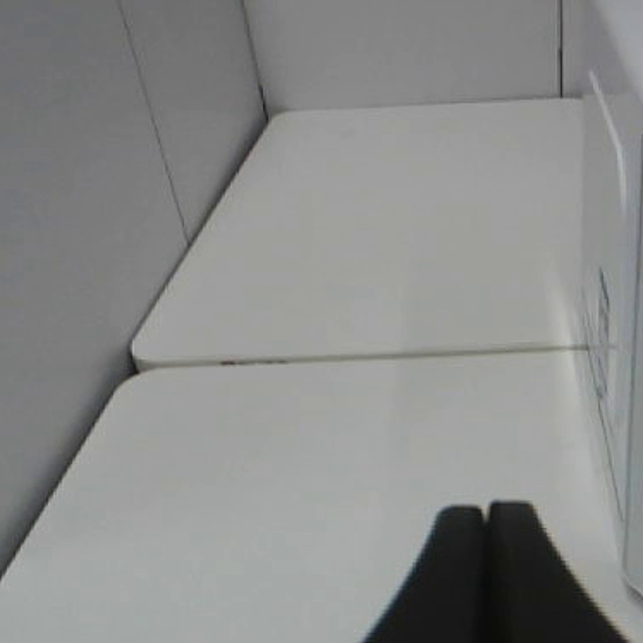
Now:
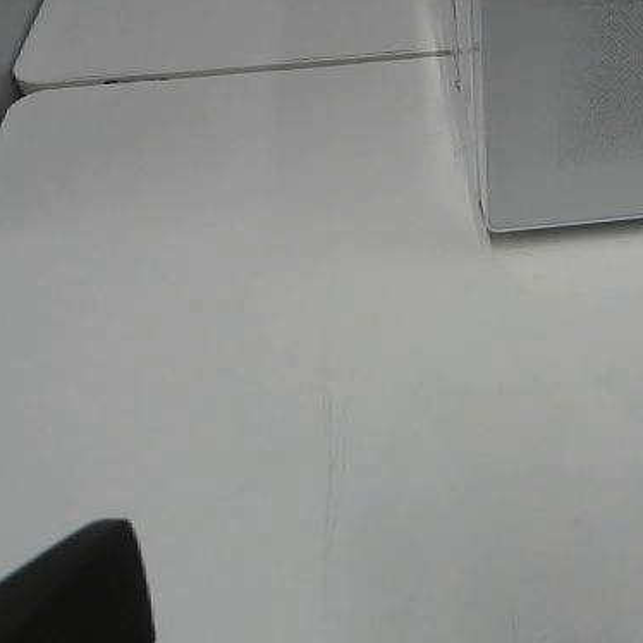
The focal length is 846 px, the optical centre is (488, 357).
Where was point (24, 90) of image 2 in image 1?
[139, 367]
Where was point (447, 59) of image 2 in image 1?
[583, 355]
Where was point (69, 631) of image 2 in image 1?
on the gripper
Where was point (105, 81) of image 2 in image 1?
[222, 362]
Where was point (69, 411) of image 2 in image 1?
out of view
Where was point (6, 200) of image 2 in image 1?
[92, 497]
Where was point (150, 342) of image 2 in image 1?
out of view
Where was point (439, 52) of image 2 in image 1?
[574, 346]
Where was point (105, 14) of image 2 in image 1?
[234, 289]
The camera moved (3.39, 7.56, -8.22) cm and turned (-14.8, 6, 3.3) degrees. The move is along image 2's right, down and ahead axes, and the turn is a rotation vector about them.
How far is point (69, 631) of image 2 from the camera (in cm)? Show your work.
Match in image 1: it moves with the camera, so can't triangulate
Estimated depth ≈ 10.0 cm
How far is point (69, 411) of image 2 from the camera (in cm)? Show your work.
Match in image 1: out of view, so can't triangulate
Estimated depth ≈ 46.1 cm
